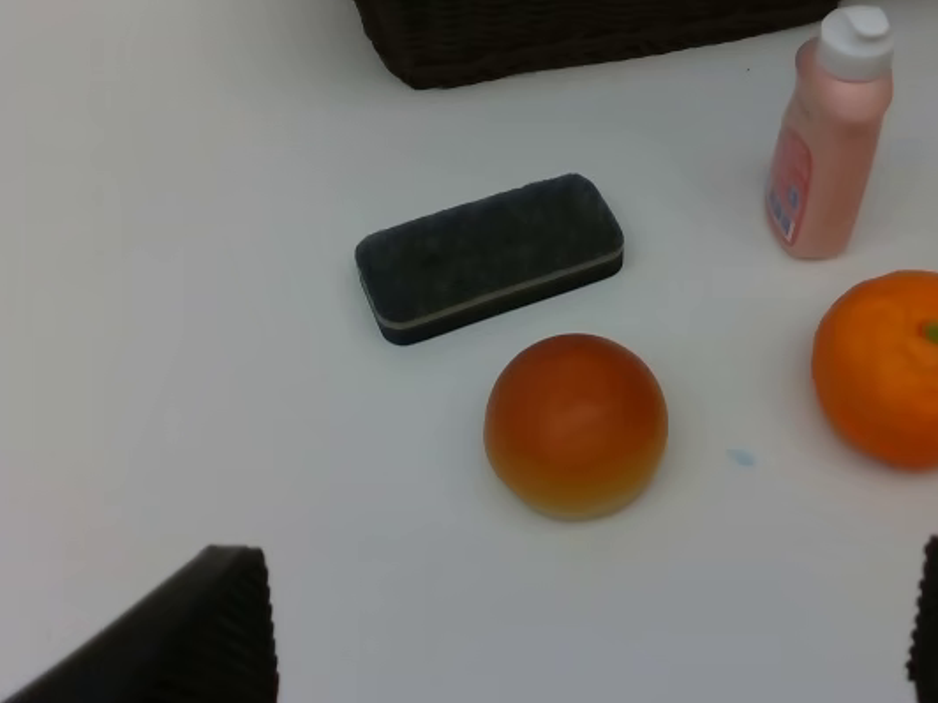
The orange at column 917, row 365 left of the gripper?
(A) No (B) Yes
A
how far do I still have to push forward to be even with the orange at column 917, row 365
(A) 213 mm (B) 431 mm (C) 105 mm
A
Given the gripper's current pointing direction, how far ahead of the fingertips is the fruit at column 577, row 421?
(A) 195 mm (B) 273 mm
A
